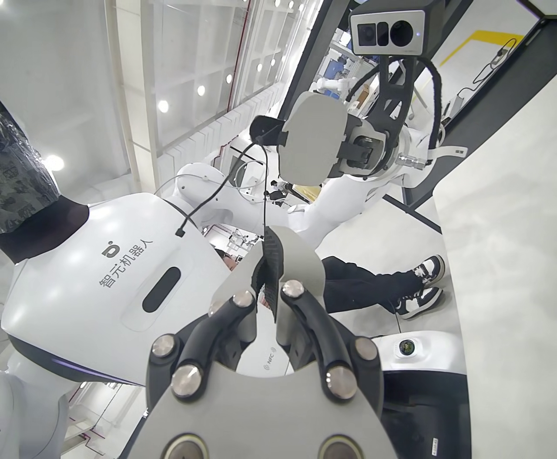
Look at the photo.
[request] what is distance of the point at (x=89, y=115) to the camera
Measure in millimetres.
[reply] around 2368 millimetres
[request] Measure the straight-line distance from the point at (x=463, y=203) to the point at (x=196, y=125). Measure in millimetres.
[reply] around 4413 millimetres
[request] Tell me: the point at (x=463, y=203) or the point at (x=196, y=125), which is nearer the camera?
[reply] the point at (x=463, y=203)
